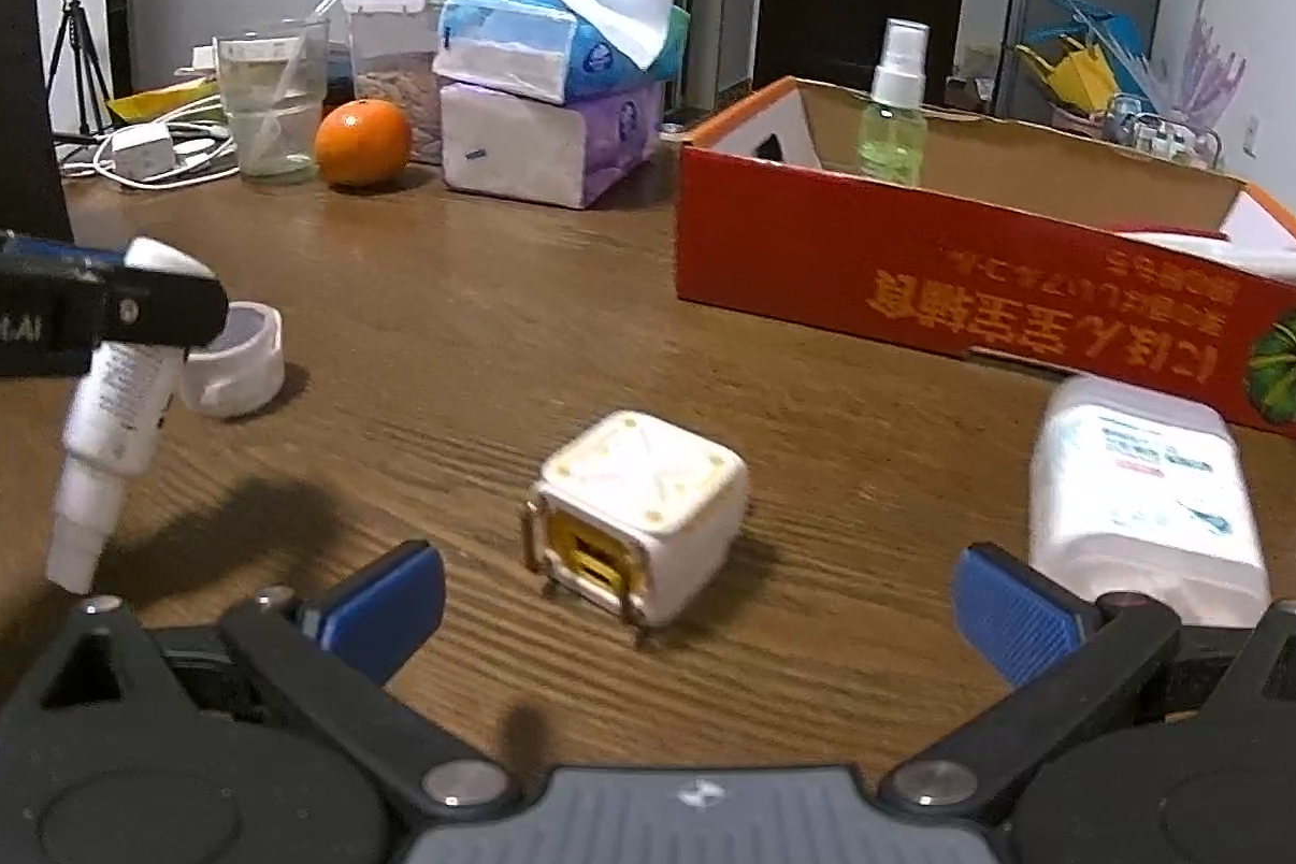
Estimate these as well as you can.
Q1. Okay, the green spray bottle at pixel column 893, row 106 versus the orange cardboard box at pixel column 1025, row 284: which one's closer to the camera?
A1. The orange cardboard box

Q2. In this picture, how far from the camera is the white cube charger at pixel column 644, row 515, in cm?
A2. 18.4 cm

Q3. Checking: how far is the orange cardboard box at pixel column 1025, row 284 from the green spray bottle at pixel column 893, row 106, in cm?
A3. 10.9 cm

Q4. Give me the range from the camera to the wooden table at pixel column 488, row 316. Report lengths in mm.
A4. 336 mm

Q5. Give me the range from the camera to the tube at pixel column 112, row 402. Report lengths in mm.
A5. 159 mm

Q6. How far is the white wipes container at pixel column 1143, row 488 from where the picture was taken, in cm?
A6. 18.9 cm

